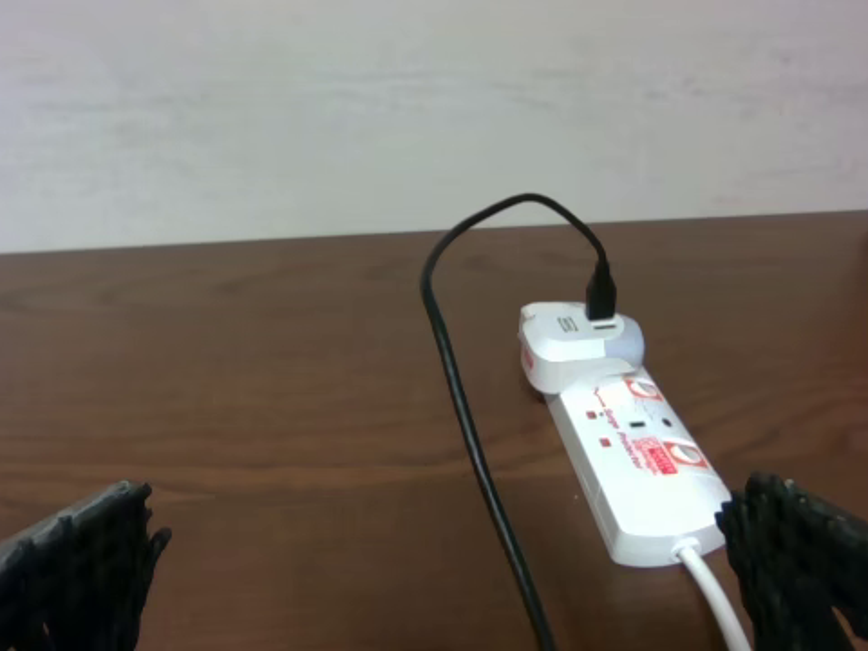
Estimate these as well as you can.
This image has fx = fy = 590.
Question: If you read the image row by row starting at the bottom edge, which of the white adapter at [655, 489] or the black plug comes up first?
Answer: the white adapter

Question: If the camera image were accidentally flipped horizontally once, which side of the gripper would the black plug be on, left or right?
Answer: left

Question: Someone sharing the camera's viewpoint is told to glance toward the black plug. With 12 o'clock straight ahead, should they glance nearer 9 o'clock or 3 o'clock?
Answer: 3 o'clock

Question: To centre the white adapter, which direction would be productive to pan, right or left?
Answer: right

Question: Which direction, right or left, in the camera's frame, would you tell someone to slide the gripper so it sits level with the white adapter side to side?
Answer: right

